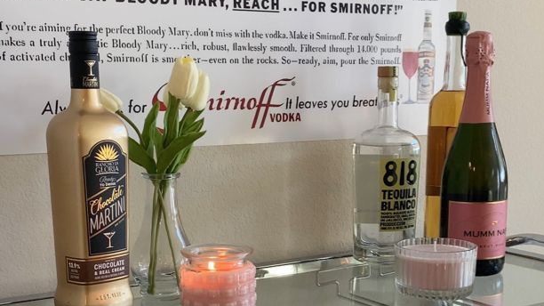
From this photo, how wide is the green glass bottle at (477, 167)? (in centimetres) A rough figure will do. Format: JSON
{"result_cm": 7}
Teleop here, how wide is the clear glass tequila bottle at (385, 178) so I can set the jaws? (in centimetres) A rough figure will do. Format: JSON
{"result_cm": 8}
Could you tell me how long the green glass bottle at (477, 167) is in the real world? (in centimetres) A rough figure will do. Format: JSON
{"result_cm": 29}
Estimate the actual length of the clear glass tequila bottle at (385, 178). (in centimetres) A rough figure will do. Format: JSON
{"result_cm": 24}
Checking: how far is the clear glass tequila bottle at (385, 178) from my camera right now? (in centimetres) A rough figure will do. Format: JSON
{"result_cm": 171}
